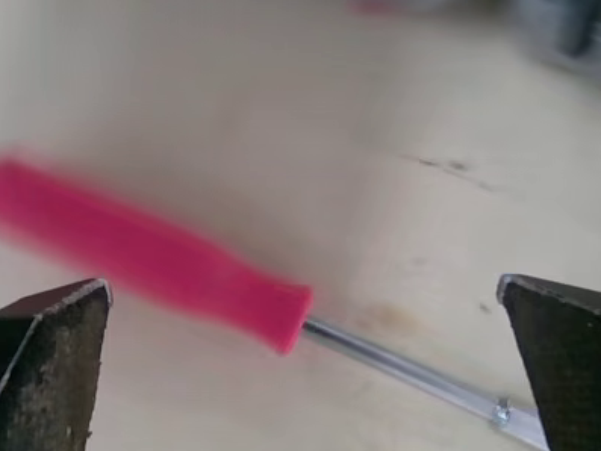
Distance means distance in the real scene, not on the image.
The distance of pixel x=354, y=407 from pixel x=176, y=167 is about 7.7 cm.
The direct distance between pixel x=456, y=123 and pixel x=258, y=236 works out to 5.9 cm.
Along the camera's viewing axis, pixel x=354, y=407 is 15.1 cm out.
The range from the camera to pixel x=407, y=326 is 15.4 cm.
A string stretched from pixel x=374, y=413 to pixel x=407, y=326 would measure 2.4 cm.
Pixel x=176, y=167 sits 15.0 cm from the camera.
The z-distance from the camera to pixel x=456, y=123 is 15.7 cm.
